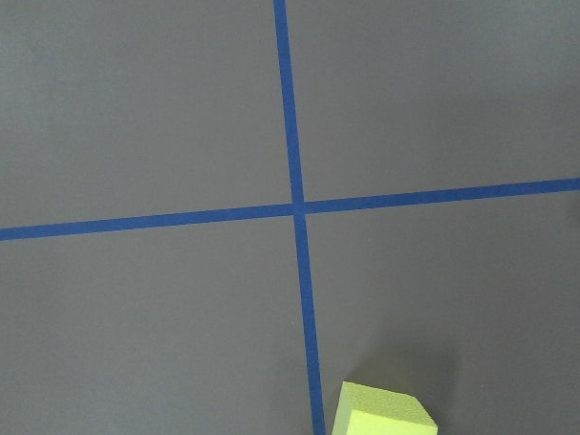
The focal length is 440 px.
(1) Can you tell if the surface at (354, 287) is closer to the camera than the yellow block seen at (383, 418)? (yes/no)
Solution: no
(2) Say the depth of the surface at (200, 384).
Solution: about 0.380 m
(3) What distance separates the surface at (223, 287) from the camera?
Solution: about 0.382 m
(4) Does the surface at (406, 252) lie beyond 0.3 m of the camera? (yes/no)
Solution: yes
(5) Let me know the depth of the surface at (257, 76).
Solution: about 0.386 m
